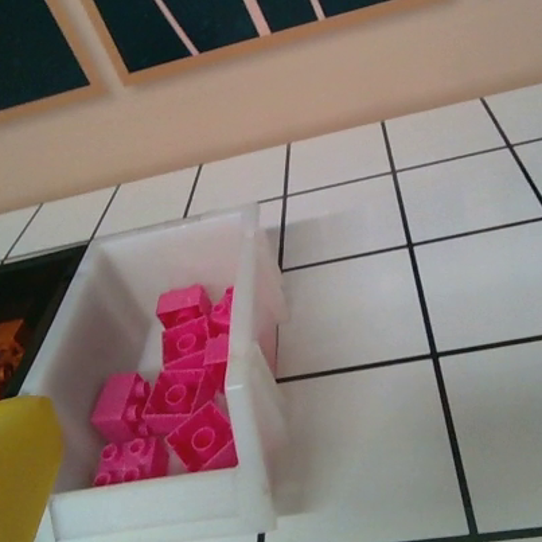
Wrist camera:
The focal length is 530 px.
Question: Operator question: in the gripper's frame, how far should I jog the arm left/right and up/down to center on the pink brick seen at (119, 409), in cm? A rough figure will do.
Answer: 11 cm to the left, 15 cm down

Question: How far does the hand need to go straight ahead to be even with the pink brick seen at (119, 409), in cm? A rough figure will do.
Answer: 15 cm

